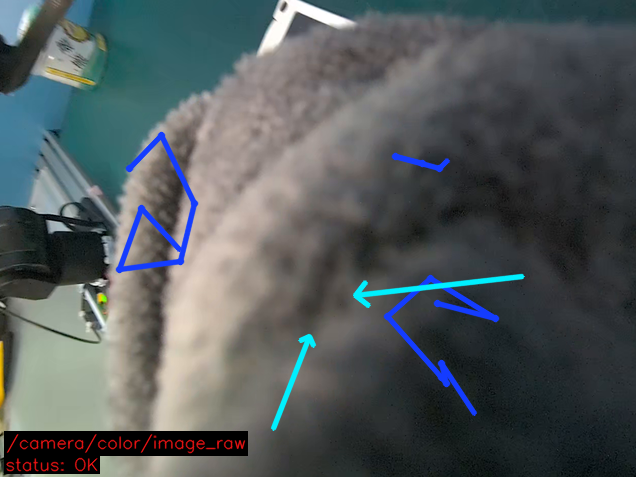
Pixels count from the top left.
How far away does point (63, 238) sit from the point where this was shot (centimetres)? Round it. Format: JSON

{"answer_cm": 36}

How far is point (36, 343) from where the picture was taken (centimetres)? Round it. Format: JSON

{"answer_cm": 55}

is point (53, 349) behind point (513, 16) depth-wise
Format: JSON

{"answer": true}

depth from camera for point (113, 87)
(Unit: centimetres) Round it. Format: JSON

{"answer_cm": 44}

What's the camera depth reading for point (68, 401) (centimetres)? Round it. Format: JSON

{"answer_cm": 48}

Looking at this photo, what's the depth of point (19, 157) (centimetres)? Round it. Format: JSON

{"answer_cm": 54}

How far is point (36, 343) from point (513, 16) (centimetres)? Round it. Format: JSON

{"answer_cm": 76}

